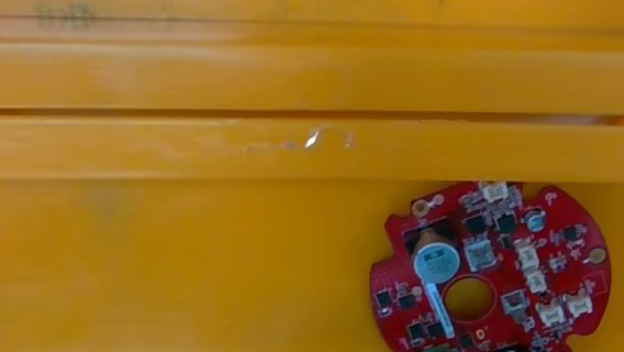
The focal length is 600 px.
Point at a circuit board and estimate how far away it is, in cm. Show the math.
Location: (547, 269)
Opposite edges: (370, 275), (606, 303)
Span in the image = √((606 - 370)² + (303 - 275)²) = 238 px
True span ≈ 9.2 cm
Distance = focal length · true span / span in the image = 600 · 9.2 / 238 = 23.2 cm
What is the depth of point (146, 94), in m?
0.14
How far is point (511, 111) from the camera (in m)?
0.15
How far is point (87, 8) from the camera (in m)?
0.18
